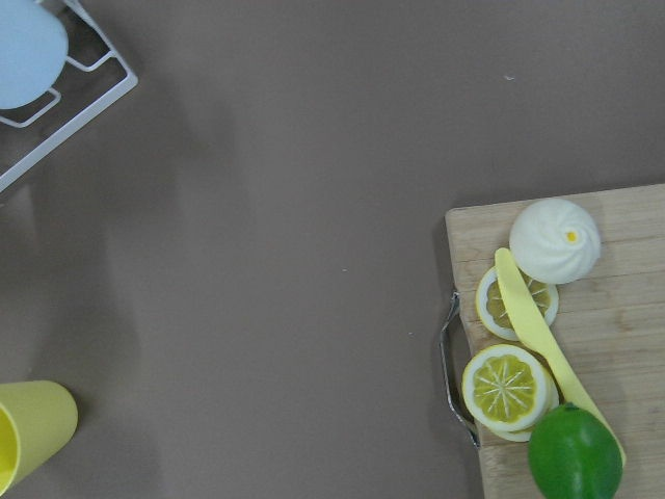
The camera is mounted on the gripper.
From the look of it, pixel (95,373) is thirty-nine centimetres from the camera.
The photo places pixel (623,186) at a depth of thirty-seven centimetres.
Measured from the camera, pixel (602,18) is thirty-eight centimetres away.
From where the picture was taken, pixel (95,254) is about thirty-nine centimetres away.
The estimated depth of pixel (515,221) from the camera is thirty-four centimetres.
